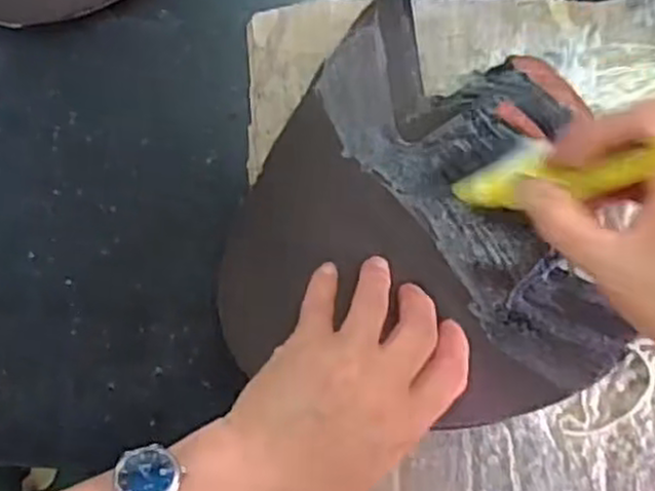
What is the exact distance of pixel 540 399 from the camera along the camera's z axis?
40.4 centimetres

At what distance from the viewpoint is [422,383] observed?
0.351 metres

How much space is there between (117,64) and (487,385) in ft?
0.830

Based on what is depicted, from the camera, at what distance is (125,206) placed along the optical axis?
38.9cm

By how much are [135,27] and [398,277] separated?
0.625ft

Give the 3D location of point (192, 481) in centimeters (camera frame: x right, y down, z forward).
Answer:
(-5.6, 9.7, 30.5)

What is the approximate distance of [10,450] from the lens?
0.389 metres

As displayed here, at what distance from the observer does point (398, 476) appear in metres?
0.411

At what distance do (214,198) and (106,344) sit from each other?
3.92 inches

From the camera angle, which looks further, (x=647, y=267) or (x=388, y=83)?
(x=388, y=83)

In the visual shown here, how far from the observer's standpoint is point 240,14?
1.249ft

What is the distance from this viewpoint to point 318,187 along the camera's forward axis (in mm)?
380

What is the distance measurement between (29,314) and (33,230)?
47 millimetres

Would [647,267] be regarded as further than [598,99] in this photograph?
No

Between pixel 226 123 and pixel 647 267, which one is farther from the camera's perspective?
pixel 226 123

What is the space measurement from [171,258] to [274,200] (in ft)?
0.219

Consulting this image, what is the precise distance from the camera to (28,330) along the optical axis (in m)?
0.388

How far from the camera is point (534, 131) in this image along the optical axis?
1.263ft

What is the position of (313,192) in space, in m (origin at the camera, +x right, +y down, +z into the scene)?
(-0.008, -0.027, 0.380)

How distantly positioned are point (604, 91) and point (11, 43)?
30.6 cm

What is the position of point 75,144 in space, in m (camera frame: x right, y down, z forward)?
(-0.135, -0.054, 0.380)
